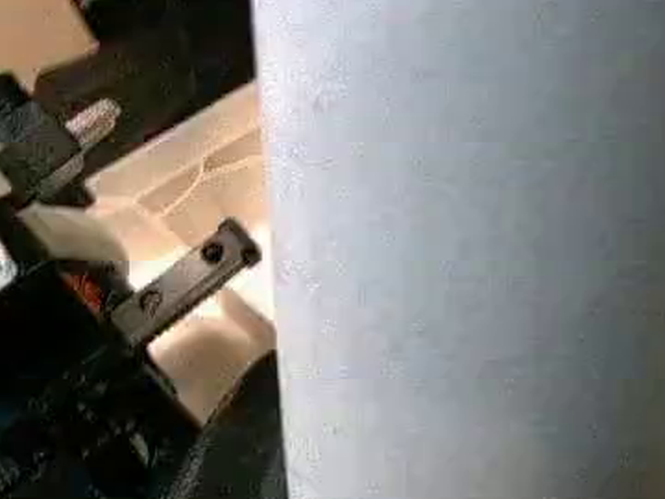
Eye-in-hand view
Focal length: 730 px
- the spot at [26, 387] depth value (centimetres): 19.2
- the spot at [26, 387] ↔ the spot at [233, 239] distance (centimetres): 6.8
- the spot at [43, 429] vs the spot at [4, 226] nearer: spot at [4, 226]
